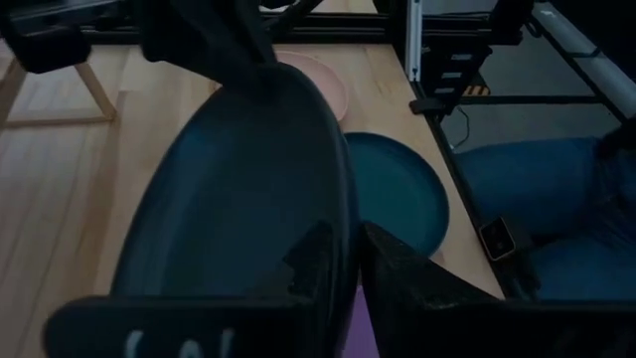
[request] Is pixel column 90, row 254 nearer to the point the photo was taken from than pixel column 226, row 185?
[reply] No.
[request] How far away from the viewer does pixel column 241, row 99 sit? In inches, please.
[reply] 7.4
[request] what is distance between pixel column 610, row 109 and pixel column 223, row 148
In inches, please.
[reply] 103.6
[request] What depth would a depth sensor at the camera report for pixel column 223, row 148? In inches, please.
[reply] 7.6
